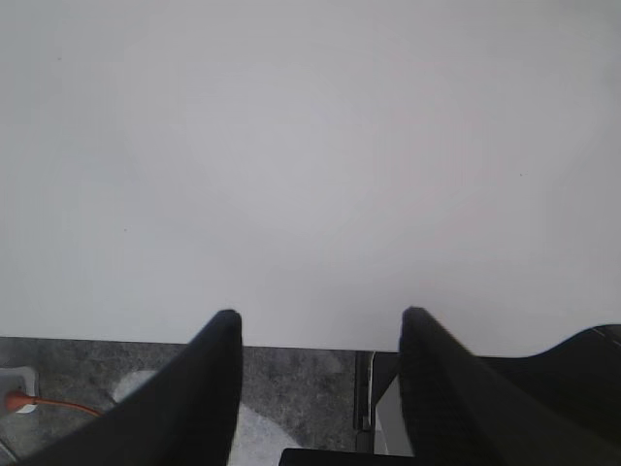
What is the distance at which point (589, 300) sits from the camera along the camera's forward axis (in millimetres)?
311

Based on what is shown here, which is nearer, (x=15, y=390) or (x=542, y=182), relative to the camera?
(x=542, y=182)

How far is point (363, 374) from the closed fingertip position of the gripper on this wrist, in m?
0.965

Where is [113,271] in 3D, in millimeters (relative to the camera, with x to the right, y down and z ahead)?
(-138, 38, 336)

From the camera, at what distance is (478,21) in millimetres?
321

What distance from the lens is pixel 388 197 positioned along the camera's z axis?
1.059 ft

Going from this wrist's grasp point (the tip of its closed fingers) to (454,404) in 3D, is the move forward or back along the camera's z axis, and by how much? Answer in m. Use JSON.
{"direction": "back", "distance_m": 0.039}

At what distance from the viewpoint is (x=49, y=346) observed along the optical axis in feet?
3.745

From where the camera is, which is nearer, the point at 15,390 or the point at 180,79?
the point at 180,79

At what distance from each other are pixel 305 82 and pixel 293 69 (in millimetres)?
12

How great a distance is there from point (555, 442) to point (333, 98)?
11.23 inches

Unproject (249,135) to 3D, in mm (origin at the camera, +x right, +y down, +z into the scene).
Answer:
(-42, -57, 331)

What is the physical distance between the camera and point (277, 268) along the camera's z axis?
1.073 feet

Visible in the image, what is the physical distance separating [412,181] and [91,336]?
0.808ft

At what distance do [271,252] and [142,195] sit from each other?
9.9 centimetres

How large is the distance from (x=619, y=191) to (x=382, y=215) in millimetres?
152

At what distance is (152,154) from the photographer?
336 mm

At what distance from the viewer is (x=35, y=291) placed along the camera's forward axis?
1.115ft

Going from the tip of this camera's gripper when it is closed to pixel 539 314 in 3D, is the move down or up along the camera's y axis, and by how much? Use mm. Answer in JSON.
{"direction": "down", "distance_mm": 28}

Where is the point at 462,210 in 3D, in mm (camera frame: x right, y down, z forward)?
(101, -5, 319)

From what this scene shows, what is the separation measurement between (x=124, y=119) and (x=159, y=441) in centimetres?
31.0

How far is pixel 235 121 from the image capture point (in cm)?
33.2

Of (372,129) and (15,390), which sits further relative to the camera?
(15,390)

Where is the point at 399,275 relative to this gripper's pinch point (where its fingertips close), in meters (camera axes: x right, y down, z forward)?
(0.057, 0.004, 0.201)

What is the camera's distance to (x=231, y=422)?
0.107 meters
